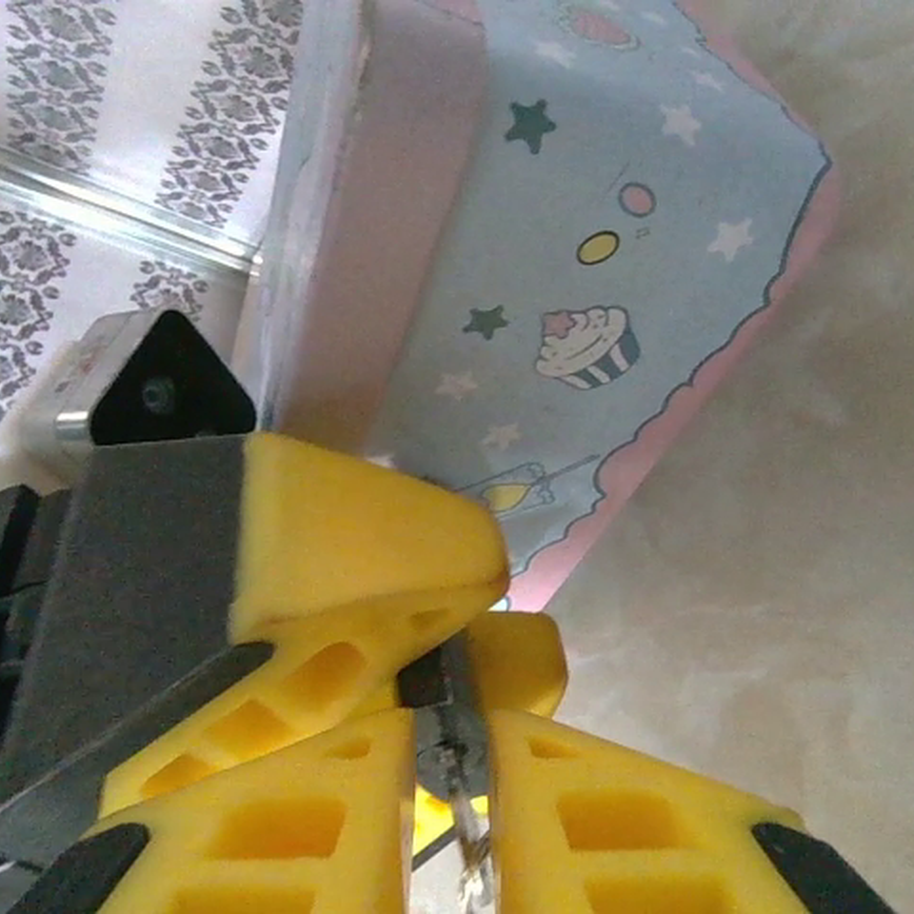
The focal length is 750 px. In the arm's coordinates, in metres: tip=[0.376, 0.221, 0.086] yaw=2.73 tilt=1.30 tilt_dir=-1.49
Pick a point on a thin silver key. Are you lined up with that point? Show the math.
Thin silver key: at (473, 846)
Where the gripper would land if lowered vertically: (833, 791)
Offset right in the picture ≈ -0.007 m
Offset up in the picture ≈ -0.011 m
Picture right, in the arm's axes = (cos(yaw), sin(yaw)) = (cos(2.73), sin(2.73)) = (-0.916, 0.400)
Picture up, in the arm's axes = (-sin(yaw), cos(yaw)) = (-0.400, -0.916)
Move = offset right × picture right + offset up × picture up = -0.007 × (-0.916, 0.400) + (-0.011) × (-0.400, -0.916) = (0.011, 0.007) m
Goal = tip + move = (0.376, 0.221) + (0.011, 0.007) = (0.387, 0.228) m
Distance to move = √(0.011² + 0.007²) = 0.013 m
Lined up (within 0.02 m)? 0.013 < 0.02, so yes
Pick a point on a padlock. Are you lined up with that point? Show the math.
Padlock: at (433, 680)
Where the gripper would land if lowered vertically: (833, 791)
Offset right in the picture ≈ -0.005 m
Offset up in the picture ≈ 0.009 m
Picture right, in the arm's axes = (cos(yaw), sin(yaw)) = (cos(2.73), sin(2.73)) = (-0.916, 0.400)
Picture up, in the arm's axes = (-sin(yaw), cos(yaw)) = (-0.400, -0.916)
Move = offset right × picture right + offset up × picture up = -0.005 × (-0.916, 0.400) + 0.009 × (-0.400, -0.916) = (0.001, -0.010) m
Goal = tip + move = (0.376, 0.221) + (0.001, -0.010) = (0.377, 0.211) m
Distance to move = √(0.001² + (-0.010)²) = 0.010 m
Lined up (within 0.02 m)? 0.010 < 0.02, so yes
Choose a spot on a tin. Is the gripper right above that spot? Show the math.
Tin: at (600, 246)
Where the gripper would land if lowered vertically: (833, 791)
Offset right in the picture ≈ 0.034 m, after correcting for the viewing angle (in raw pixels, the point is left of the landing spot)
Offset up in the picture ≈ 0.060 m
Picture right, in the arm's axes = (cos(yaw), sin(yaw)) = (cos(2.73), sin(2.73)) = (-0.916, 0.400)
Picture up, in the arm's axes = (-sin(yaw), cos(yaw)) = (-0.400, -0.916)
Move = offset right × picture right + offset up × picture up = 0.034 × (-0.916, 0.400) + 0.060 × (-0.400, -0.916) = (-0.055, -0.041) m
Goal = tip + move = (0.376, 0.221) + (-0.055, -0.041) = (0.321, 0.180) m
Distance to move = √((-0.055)² + (-0.041)²) = 0.069 m
Lined up (within 0.02 m)? 0.069 ≥ 0.02, so no
